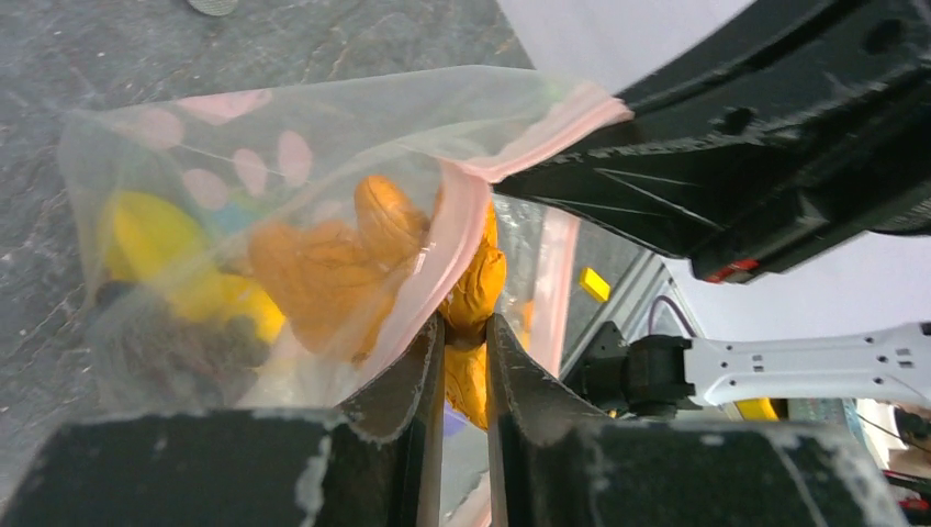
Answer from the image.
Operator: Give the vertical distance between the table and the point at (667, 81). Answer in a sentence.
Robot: It's 34.4 cm up.
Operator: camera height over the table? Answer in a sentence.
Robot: The camera is at 40.0 cm.
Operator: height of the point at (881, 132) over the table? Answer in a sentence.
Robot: Its height is 38.5 cm.
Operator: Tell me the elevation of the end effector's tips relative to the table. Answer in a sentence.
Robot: The tips are 28.4 cm up.
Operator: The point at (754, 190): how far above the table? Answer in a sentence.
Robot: It's 35.1 cm up.
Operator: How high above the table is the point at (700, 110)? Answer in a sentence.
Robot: It's 35.1 cm up.
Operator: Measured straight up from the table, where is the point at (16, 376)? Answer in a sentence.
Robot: Its height is 0.0 cm.
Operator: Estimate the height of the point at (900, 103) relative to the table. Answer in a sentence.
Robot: It's 39.0 cm up.
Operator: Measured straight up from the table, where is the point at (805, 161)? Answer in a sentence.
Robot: It's 36.8 cm up.
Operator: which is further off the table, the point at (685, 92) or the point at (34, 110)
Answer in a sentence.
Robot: The point at (685, 92) is higher.
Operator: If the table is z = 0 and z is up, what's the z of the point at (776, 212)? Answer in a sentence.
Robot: It's 35.5 cm up.
